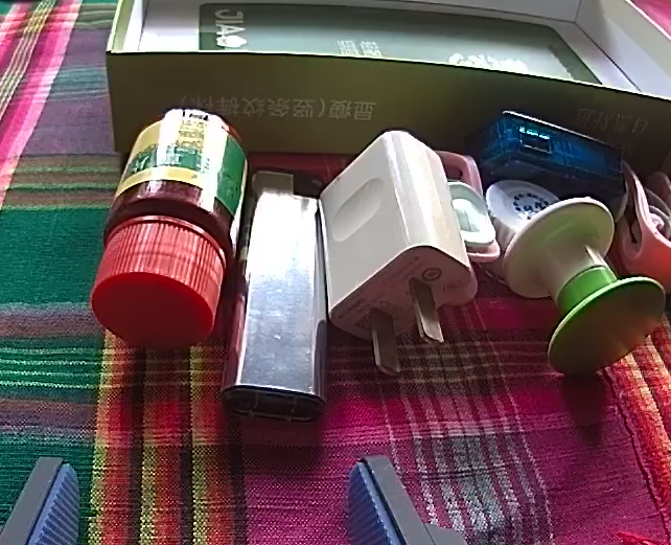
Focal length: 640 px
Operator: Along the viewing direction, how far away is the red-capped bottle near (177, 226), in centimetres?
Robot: 13.4
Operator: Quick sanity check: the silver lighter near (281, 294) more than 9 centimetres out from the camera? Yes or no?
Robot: Yes.
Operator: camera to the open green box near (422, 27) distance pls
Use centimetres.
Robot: 29.1
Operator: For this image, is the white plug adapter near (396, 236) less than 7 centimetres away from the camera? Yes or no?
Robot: No.
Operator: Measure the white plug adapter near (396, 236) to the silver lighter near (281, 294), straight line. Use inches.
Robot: 1.2
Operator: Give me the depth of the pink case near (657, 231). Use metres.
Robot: 0.178
